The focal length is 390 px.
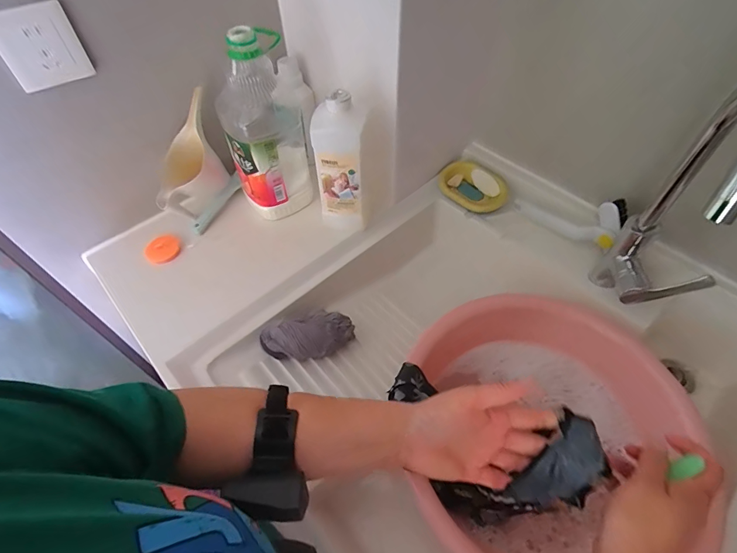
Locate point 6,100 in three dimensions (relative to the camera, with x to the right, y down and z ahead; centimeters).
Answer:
(-49.4, -24.0, 53.3)

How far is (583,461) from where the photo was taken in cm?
35.8

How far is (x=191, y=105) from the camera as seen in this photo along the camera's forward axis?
2.070 feet

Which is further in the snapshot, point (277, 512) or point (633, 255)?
point (633, 255)

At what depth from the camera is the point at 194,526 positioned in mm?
230

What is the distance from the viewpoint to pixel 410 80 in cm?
59.9

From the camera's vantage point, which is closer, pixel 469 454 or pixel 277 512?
pixel 277 512

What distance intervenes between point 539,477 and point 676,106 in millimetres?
557

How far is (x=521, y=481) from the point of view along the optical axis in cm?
37.1

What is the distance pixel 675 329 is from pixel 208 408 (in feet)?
2.454

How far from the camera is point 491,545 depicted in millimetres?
480

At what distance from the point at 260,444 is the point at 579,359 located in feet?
1.640

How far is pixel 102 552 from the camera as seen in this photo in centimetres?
19.0

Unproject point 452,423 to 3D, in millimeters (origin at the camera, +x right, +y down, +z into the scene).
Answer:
(78, 138, 366)

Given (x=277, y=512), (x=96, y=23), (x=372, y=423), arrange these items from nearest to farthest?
(x=277, y=512)
(x=372, y=423)
(x=96, y=23)

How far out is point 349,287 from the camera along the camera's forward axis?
0.716 meters

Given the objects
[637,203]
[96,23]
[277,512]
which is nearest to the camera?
[277,512]

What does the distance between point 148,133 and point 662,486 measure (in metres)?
0.803

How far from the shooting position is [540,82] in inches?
25.64

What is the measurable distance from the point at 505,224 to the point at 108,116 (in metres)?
0.684

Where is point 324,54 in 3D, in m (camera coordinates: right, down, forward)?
(-0.078, -0.394, 0.696)

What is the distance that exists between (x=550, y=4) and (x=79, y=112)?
70.9 cm

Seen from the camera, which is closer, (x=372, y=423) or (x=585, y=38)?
(x=372, y=423)
